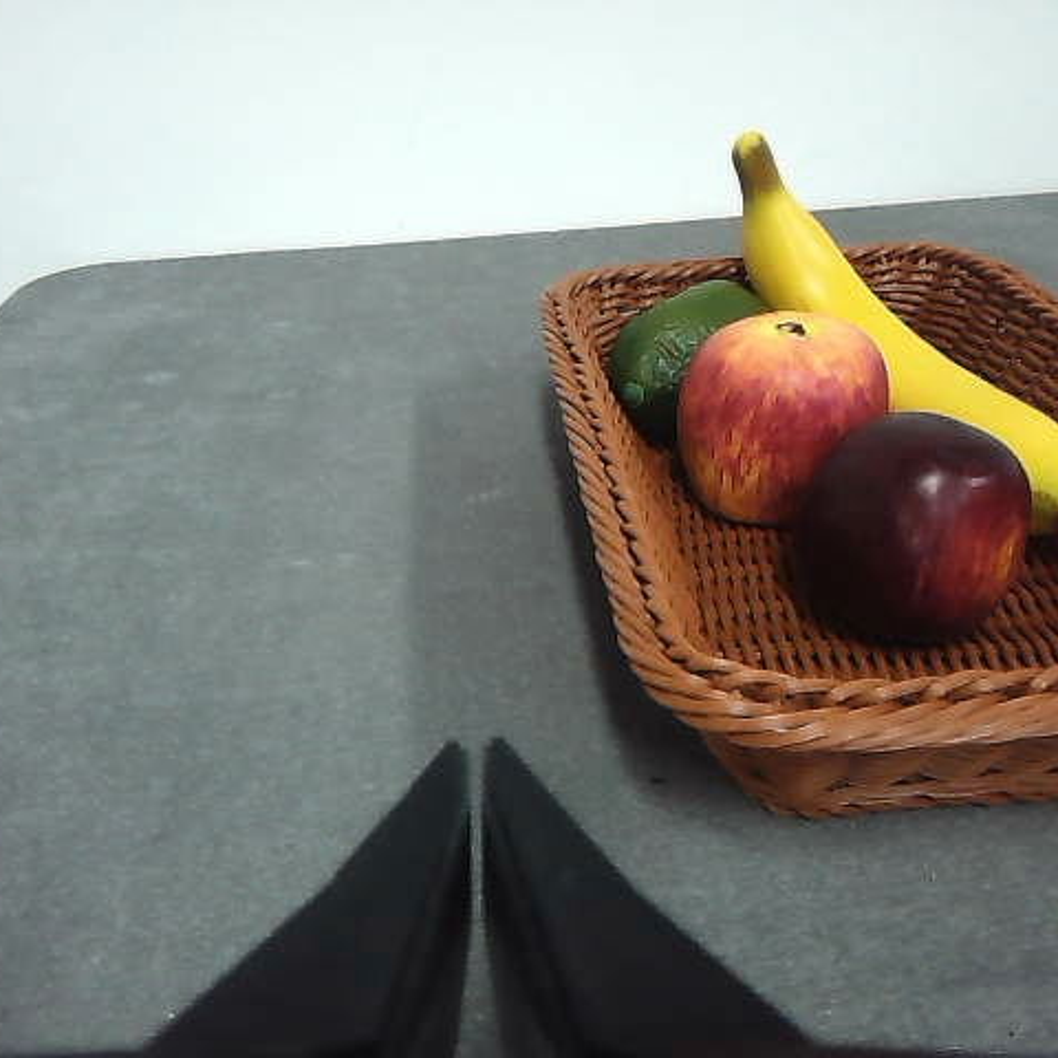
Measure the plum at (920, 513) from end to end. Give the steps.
True span ≈ 6.6 cm
Endpoints: (851, 630), (972, 428)
Span in pixels = √((972 - 851)² + (630 - 428)²) = 235 px
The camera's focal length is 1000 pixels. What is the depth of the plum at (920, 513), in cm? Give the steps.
Distance = focal length × true span / span in pixels = 1000 × 6.6 / 235 = 28.1 cm
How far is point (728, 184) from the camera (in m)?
0.706
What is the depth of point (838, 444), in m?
0.303
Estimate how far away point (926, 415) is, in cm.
29.2
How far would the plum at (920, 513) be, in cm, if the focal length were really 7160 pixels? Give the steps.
Distance = focal length × true span / span in pixels = 7160 × 6.6 / 235 = 201.1 cm
